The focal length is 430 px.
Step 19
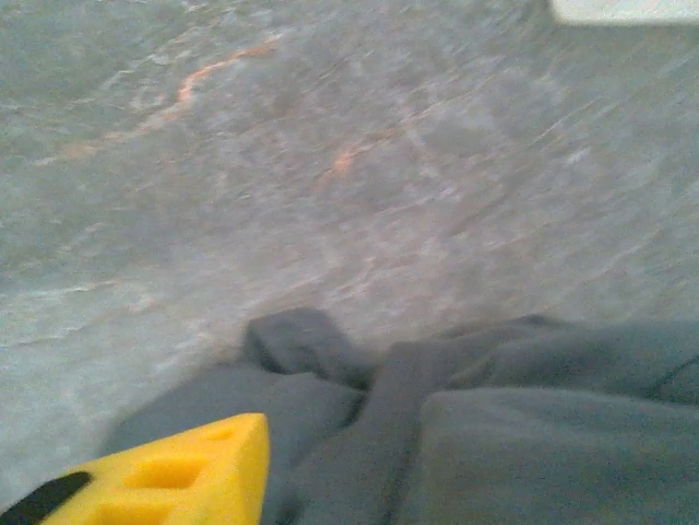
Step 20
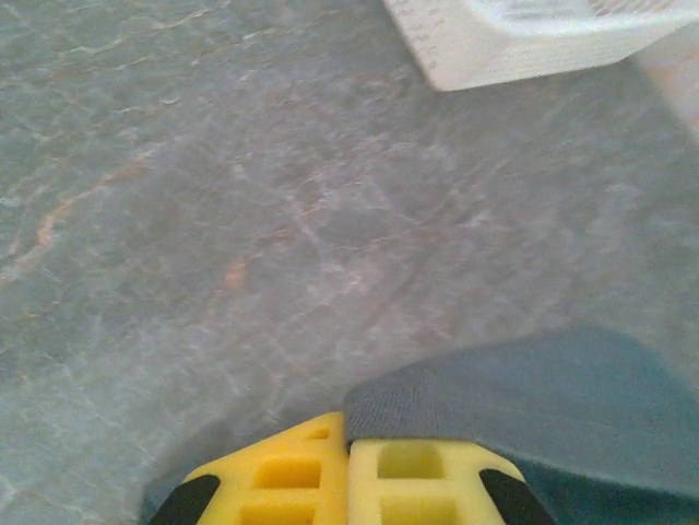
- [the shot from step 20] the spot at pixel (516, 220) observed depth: 37.1cm.
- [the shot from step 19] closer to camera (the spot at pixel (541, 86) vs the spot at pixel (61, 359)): The spot at pixel (61, 359).
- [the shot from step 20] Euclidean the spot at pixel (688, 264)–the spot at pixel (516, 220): 20.0cm.
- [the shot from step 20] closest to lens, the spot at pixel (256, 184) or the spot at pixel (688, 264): The spot at pixel (256, 184).
